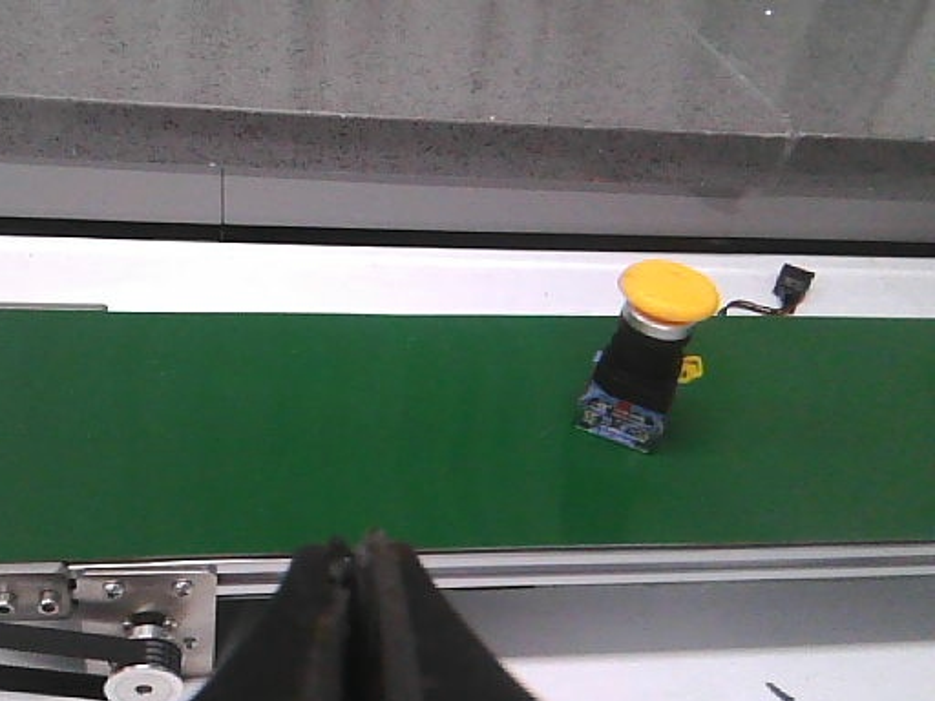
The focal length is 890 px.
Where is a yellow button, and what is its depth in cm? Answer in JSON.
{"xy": [665, 291], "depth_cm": 35.8}
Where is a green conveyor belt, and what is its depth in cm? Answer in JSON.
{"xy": [61, 433], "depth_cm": 36.4}
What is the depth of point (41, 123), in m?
0.539
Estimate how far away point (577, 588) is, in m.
0.416
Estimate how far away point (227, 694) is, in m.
0.079
